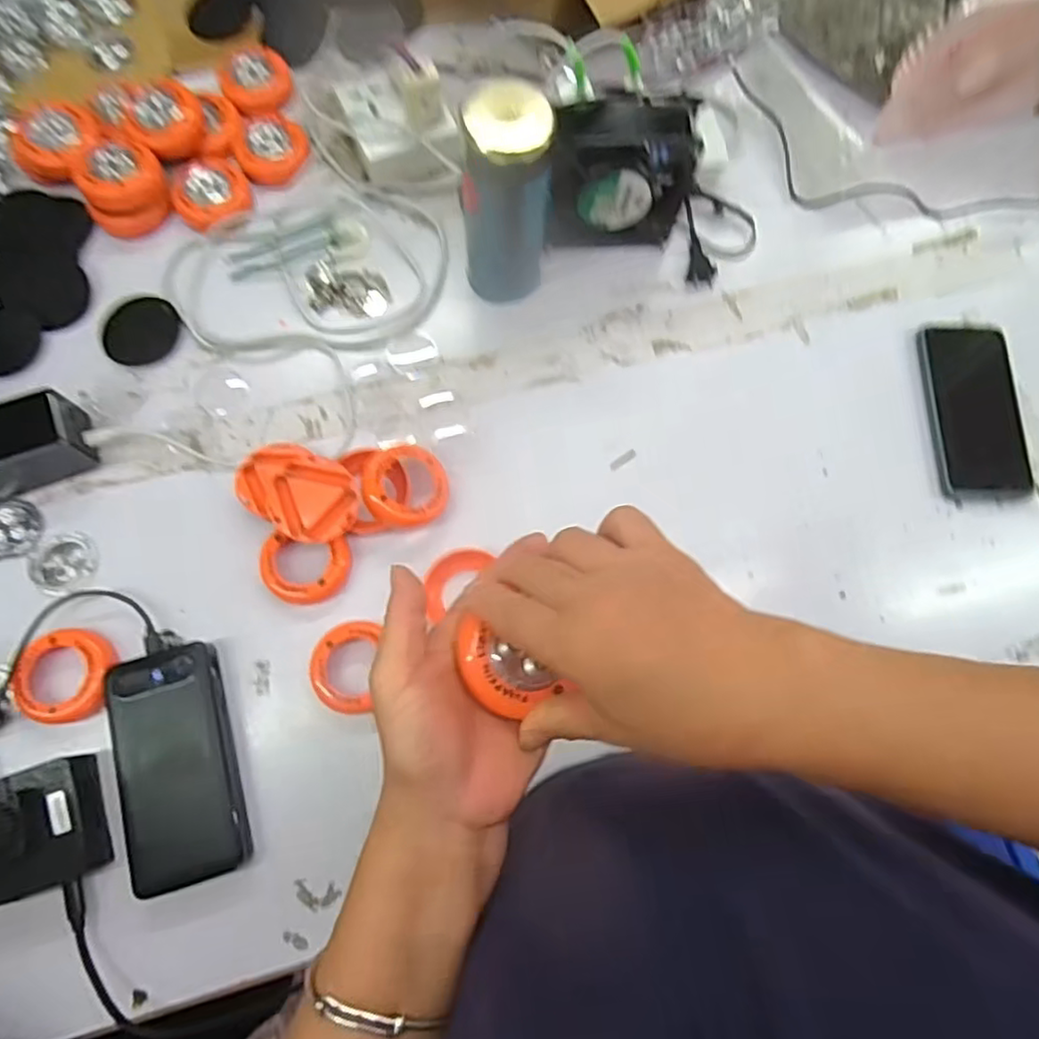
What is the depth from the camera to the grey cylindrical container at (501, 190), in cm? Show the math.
Opposite edges: (507, 78), (507, 303)
True size parallel to the image plane ≈ 17.3 cm
Apparent size = 303 − 78 = 225 px
Focal length ≈ 650 px
Distance from the camera = focal length × true size ÷ apparent size = 650 × 17.3 ÷ 225 = 50.0 cm
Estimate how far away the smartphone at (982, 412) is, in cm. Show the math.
Opposite edges: (962, 325), (992, 499)
True size parallel to the image plane ≈ 15.0 cm
Apparent size = √((992 − 962)² + (499 − 325)²) = 177 px
Distance from the camera = focal length × true size ÷ apparent size = 650 × 15.0 ÷ 177 = 55.1 cm
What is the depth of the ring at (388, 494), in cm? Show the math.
Opposite edges: (360, 487), (449, 487)
True size parallel to the image plane ≈ 6.9 cm
Apparent size = 449 − 360 = 89 px
Distance from the camera = focal length × true size ÷ apparent size = 650 × 6.9 ÷ 89 = 50.4 cm
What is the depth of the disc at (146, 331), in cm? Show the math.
Opposite edges: (101, 331), (181, 331)
True size parallel to the image plane ≈ 6.8 cm
Apparent size = 181 − 101 = 80 px
Distance from the camera = focal length × true size ÷ apparent size = 650 × 6.8 ÷ 80 = 55.2 cm
